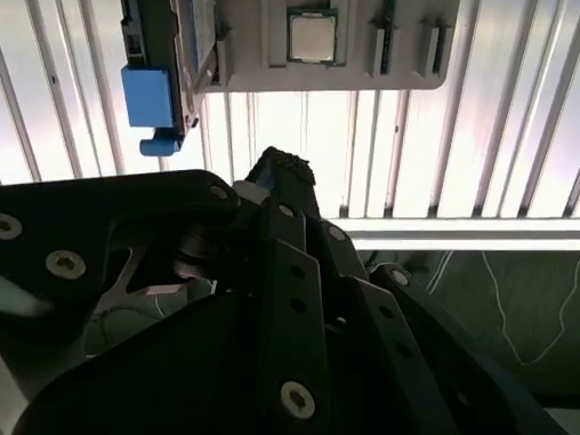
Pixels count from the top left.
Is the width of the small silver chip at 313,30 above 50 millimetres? no
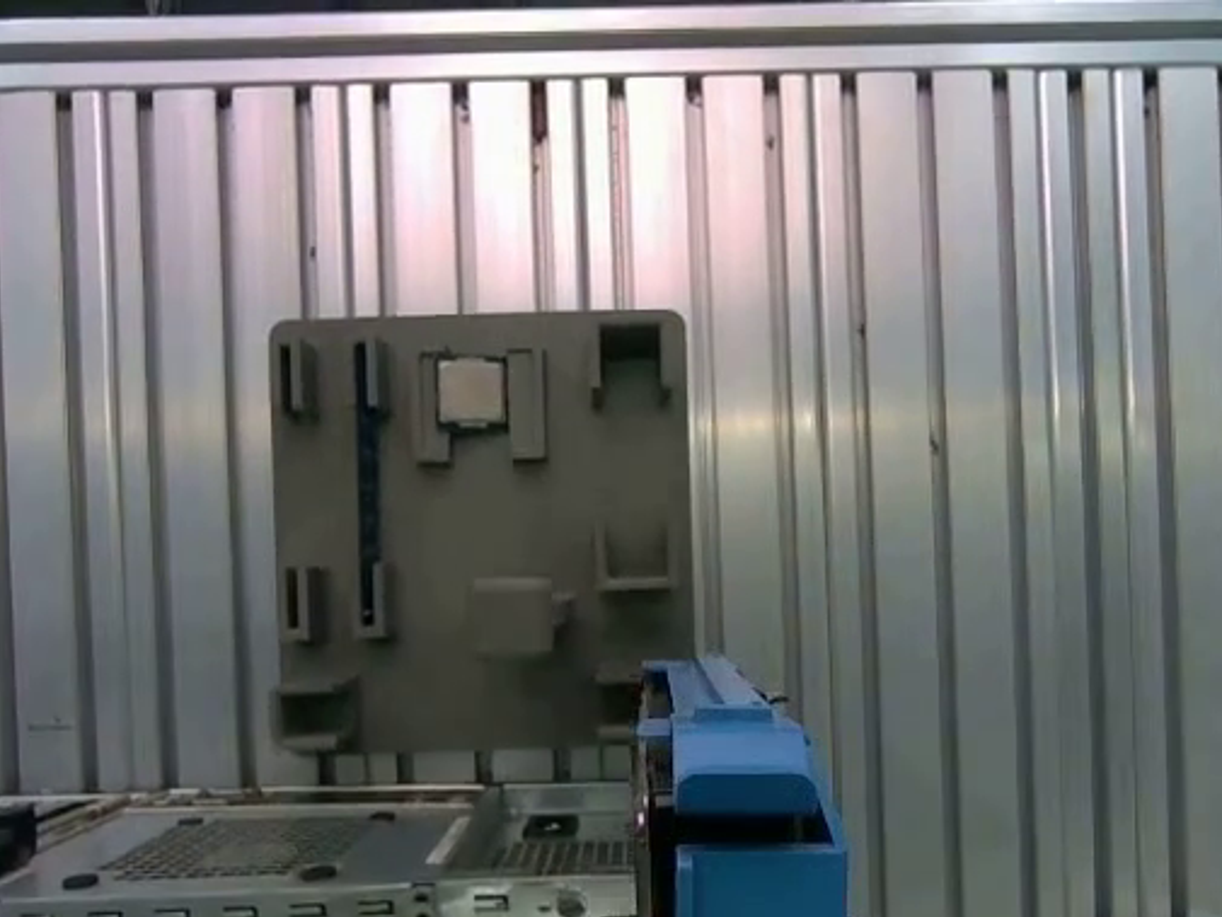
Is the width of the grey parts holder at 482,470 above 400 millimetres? no
